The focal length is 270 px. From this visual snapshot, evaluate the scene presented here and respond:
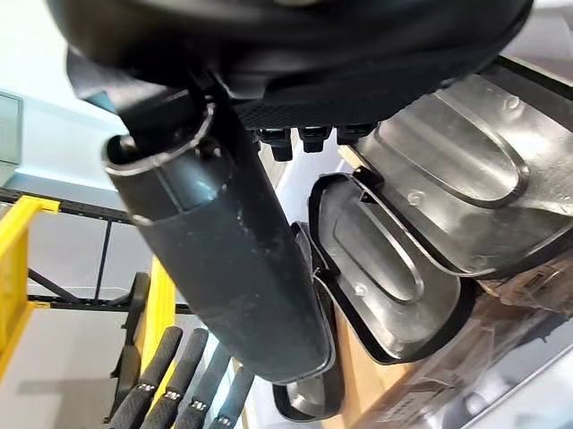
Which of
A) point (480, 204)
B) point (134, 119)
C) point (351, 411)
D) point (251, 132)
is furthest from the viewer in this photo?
point (351, 411)

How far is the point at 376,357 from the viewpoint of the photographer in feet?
0.819

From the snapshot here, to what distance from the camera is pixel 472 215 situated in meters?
0.183

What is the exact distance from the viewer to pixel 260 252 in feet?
0.201

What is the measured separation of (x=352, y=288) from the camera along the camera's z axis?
309 mm

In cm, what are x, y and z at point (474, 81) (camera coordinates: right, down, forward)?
(13.6, -10.0, 19.4)

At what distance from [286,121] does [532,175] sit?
0.540 feet

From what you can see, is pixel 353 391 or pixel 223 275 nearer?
pixel 223 275

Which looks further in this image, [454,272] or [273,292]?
[454,272]

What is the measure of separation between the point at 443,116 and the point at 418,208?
2.86 inches

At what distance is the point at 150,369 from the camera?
20.2cm

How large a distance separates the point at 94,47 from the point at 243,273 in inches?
2.00

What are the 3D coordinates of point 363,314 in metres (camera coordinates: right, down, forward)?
(0.083, 0.099, 0.288)

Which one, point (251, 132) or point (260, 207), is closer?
point (260, 207)

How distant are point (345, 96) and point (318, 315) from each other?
60 mm

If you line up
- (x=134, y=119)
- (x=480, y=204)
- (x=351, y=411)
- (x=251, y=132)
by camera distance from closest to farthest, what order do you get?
1. (x=134, y=119)
2. (x=251, y=132)
3. (x=480, y=204)
4. (x=351, y=411)

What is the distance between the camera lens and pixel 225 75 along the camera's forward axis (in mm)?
53

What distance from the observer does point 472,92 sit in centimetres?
19.3

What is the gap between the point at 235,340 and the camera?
0.074m

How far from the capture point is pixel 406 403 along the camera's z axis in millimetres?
286

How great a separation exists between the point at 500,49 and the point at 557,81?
15.9cm

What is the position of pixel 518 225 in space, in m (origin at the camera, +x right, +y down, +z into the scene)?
(0.138, 0.003, 0.159)

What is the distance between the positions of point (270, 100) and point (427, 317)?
238 mm
